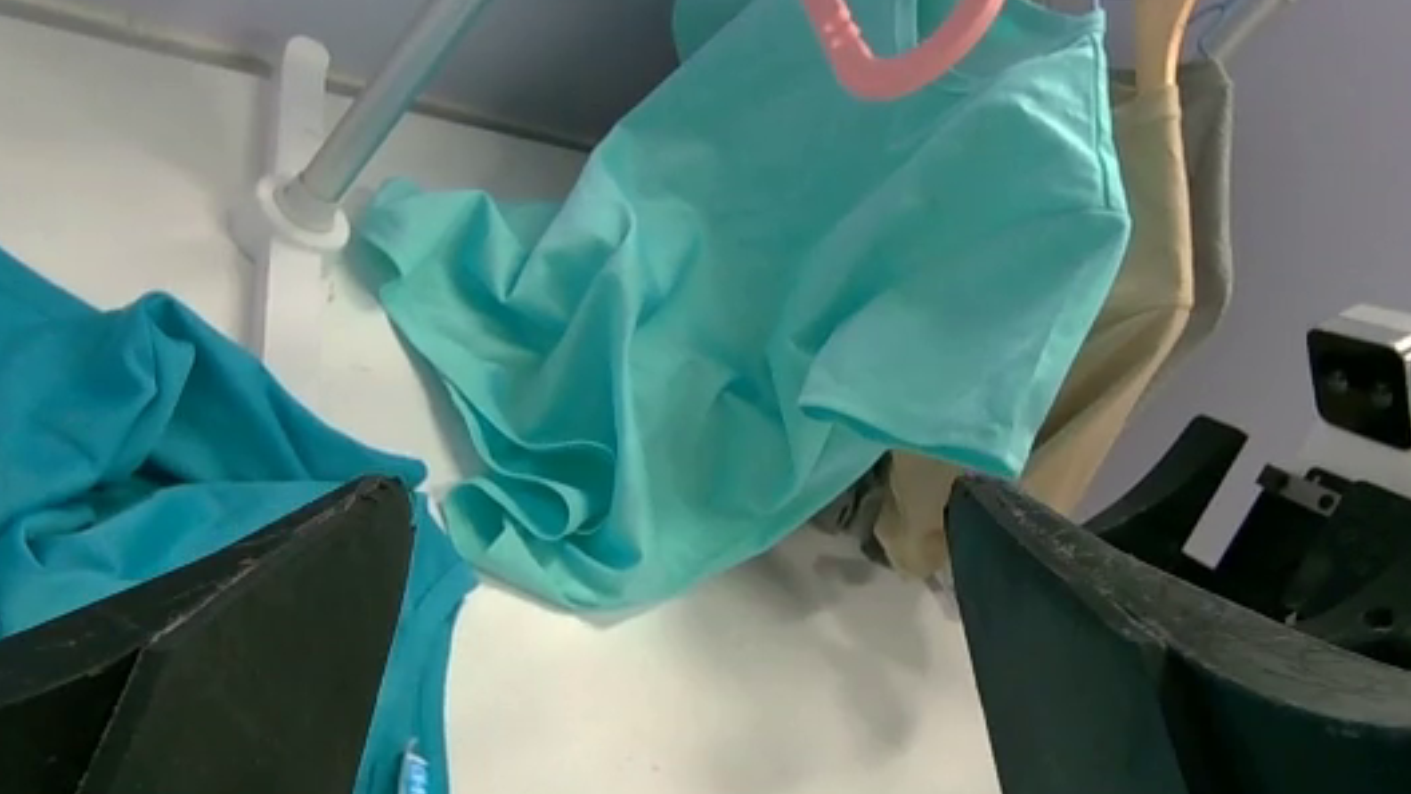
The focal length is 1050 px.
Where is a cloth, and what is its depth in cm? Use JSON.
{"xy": [789, 282], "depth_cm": 68.2}
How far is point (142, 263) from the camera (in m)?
0.51
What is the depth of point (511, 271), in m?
0.63
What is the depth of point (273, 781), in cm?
10.4
